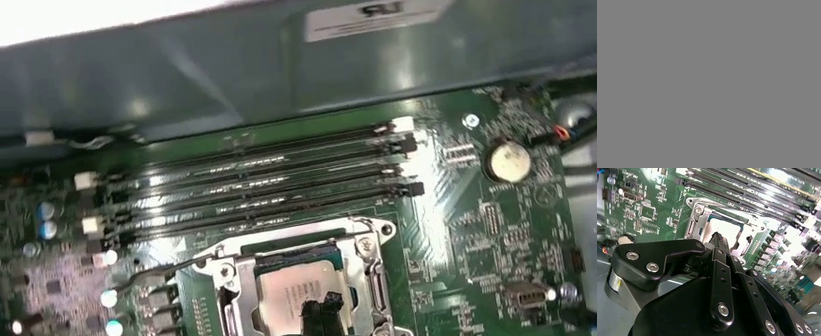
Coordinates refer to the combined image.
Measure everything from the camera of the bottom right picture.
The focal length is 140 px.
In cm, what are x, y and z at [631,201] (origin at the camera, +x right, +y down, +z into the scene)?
(-9.1, -5.8, 16.2)

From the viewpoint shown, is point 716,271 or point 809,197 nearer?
point 716,271

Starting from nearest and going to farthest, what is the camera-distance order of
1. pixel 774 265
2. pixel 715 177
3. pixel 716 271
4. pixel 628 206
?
pixel 716 271 → pixel 715 177 → pixel 628 206 → pixel 774 265

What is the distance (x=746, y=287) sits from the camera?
0.294ft

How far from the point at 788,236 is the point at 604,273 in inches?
9.89

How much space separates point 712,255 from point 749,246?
0.276 ft

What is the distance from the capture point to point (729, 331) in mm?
64

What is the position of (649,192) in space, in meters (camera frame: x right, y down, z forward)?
(-0.068, -0.067, 0.157)

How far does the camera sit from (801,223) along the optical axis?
160 mm

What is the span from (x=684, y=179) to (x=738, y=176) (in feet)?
0.191

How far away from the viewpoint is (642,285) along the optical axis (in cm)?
7.1

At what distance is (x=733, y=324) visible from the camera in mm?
68

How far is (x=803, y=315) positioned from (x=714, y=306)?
0.687 ft

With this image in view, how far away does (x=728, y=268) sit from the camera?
0.101 m

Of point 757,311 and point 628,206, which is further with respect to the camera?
point 628,206

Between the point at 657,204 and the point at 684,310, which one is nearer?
the point at 684,310

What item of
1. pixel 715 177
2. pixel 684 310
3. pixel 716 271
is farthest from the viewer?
pixel 715 177

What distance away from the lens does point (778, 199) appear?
0.156 metres

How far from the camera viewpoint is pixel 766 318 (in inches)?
2.82

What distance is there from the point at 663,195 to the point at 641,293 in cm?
12.4

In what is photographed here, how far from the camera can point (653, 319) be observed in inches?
2.14

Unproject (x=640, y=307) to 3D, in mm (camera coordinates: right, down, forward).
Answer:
(-32, 26, 64)

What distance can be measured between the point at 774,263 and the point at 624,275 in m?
0.192
